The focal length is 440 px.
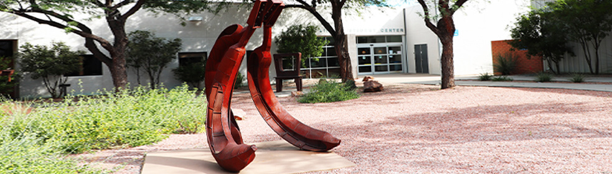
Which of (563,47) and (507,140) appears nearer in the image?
(507,140)

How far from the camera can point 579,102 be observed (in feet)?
29.4

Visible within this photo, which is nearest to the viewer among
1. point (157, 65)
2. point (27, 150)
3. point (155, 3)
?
point (27, 150)

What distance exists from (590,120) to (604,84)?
7.48m

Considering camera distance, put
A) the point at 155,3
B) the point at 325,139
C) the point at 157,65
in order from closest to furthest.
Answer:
1. the point at 325,139
2. the point at 155,3
3. the point at 157,65

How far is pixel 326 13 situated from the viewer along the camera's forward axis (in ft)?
74.1

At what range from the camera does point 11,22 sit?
1667 centimetres

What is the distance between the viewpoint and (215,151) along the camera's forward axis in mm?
4430

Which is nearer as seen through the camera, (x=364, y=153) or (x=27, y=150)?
(x=27, y=150)

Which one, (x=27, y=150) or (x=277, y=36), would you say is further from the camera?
(x=277, y=36)

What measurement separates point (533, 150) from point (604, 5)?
44.8 feet

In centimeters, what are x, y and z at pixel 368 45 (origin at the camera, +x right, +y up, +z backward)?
(373, 246, -2647)

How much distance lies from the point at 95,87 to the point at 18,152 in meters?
15.5

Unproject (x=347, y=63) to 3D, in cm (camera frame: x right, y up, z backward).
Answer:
(157, 87, -1664)

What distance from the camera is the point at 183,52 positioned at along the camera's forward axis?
19390mm

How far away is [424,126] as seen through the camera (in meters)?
7.13

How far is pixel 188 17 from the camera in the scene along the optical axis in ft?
63.6

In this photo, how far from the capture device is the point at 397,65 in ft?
90.0

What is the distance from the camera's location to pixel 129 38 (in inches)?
711

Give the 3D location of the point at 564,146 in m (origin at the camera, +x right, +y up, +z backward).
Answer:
(2.93, -0.67, -4.96)

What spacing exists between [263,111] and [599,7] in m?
15.1

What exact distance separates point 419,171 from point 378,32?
21.7m

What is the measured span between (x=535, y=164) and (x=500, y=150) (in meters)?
0.73
